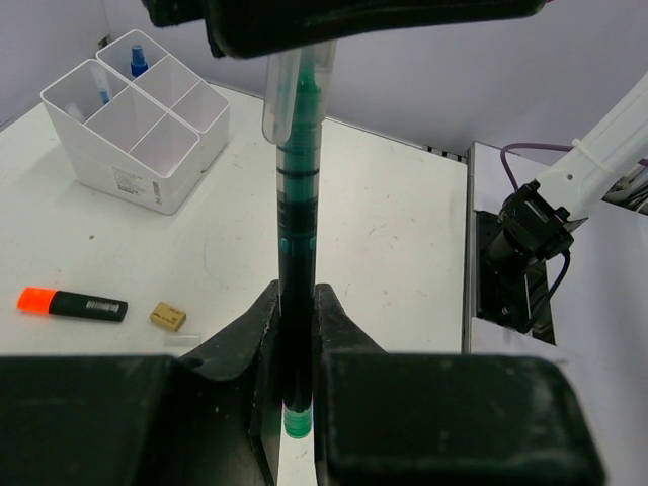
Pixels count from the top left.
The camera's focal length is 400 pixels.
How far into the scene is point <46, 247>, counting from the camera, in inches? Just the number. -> 18.6
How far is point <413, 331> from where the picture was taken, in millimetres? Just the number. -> 497
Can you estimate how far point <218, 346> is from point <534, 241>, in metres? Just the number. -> 0.487
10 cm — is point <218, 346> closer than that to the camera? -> Yes
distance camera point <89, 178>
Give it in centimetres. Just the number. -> 52.2
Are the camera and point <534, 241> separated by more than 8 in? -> Yes
